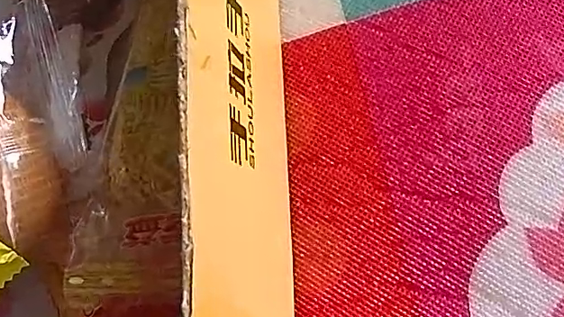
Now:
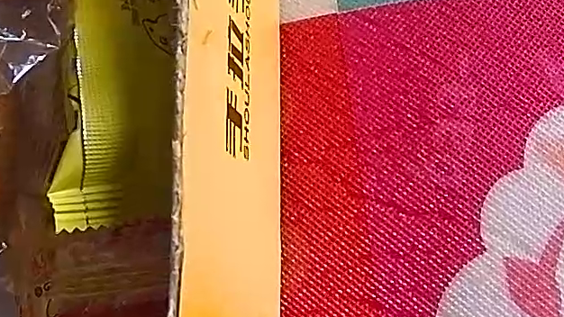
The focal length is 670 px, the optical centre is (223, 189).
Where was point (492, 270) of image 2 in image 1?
[515, 242]
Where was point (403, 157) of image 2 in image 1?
[420, 148]
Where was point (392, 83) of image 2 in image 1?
[403, 81]
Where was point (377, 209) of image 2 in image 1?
[402, 198]
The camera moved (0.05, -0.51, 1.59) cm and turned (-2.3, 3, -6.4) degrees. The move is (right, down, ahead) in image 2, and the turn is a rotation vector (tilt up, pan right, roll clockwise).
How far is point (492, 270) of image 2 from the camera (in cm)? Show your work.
Match in image 1: (515, 242)
Lens distortion: too large to triangulate
Estimated depth: about 17.3 cm
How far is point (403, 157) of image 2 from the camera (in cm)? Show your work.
Match in image 1: (420, 148)
Lens distortion: too large to triangulate
Estimated depth: about 18.5 cm
